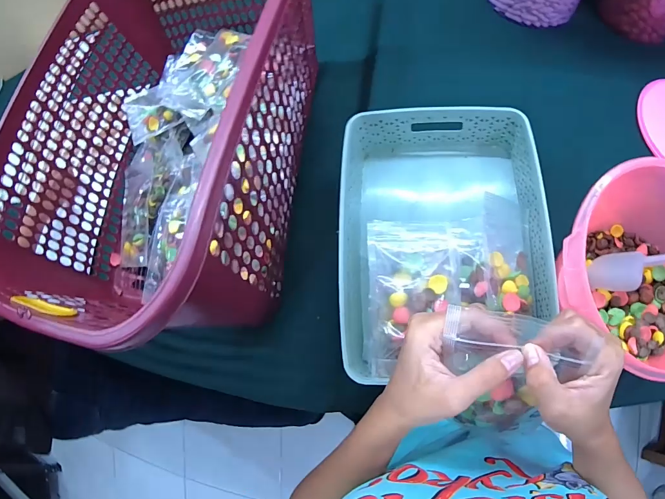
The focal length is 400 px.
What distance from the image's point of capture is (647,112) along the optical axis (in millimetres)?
438

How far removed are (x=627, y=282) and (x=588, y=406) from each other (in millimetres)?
243

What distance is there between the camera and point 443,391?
218 mm

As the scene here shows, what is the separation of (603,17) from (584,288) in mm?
564

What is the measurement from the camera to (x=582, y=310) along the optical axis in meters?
0.269

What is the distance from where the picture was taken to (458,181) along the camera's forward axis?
0.490 metres

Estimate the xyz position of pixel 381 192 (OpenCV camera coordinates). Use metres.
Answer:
(0.064, -0.075, 0.513)

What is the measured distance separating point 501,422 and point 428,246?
20.6cm

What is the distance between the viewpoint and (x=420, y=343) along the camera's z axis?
23.6 centimetres

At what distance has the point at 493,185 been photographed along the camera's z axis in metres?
0.478

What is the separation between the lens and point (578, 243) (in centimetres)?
27.7

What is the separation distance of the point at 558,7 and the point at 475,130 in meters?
0.298

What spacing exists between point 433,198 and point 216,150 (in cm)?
31.0

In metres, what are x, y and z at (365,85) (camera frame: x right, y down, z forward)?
(0.044, -0.259, 0.590)

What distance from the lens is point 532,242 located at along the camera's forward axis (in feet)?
1.399

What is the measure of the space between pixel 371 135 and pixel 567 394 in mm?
397

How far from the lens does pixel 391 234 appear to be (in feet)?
1.403

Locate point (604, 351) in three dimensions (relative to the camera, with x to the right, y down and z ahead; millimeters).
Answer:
(156, 66, 189)
